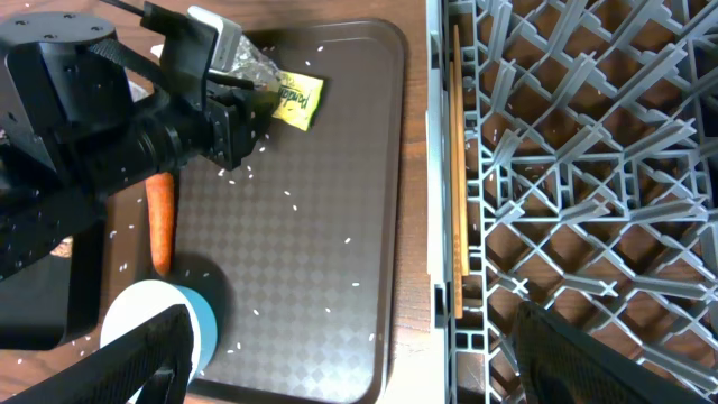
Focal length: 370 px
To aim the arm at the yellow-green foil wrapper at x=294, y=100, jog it 0.070 m to the left and 0.005 m up.
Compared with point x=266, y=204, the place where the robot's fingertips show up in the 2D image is lower.
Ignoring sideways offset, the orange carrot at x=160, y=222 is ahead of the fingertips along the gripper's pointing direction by 0.288 m.
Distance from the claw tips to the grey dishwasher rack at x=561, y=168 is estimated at 0.297 m.
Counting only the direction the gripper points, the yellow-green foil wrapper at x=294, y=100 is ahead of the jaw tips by 0.339 m.
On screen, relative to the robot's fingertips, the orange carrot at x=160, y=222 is higher.
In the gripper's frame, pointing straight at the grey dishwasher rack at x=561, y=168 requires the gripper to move down.
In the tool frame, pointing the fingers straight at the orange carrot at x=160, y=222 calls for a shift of 0.222 m to the left and 0.121 m down.
